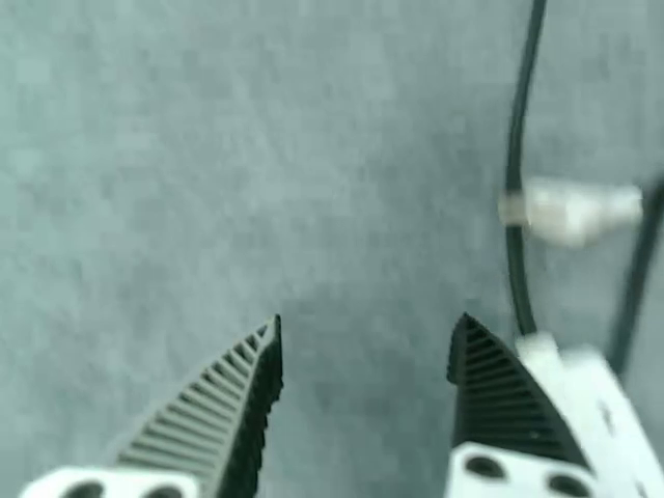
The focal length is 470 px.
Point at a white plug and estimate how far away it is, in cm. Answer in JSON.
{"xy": [568, 213], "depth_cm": 15.2}
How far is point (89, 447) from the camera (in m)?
0.138
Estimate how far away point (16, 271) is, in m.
0.147
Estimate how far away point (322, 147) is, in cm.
16.9
